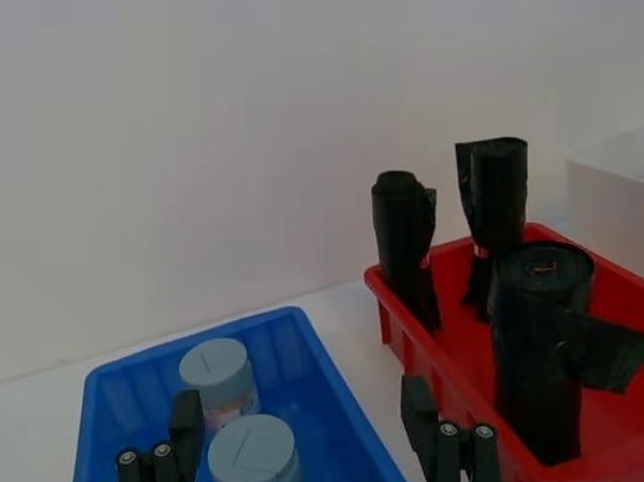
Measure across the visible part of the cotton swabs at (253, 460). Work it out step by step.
Physical span ≈ 4.7 cm
Edge pixels: (211, 472), (297, 449)
Apparent span = √((297 - 211)² + (472 - 449)²) = 89 px
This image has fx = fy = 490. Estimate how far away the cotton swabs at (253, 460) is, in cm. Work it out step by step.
Distance = focal length × physical span / apparent span = 490 × 4.7 / 89 = 25.9 cm
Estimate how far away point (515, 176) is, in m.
0.385
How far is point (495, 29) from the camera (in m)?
0.488
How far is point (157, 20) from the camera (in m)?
0.410
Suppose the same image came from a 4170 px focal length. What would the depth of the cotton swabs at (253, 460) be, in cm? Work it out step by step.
Distance = focal length × physical span / apparent span = 4170 × 4.7 / 89 = 220.2 cm
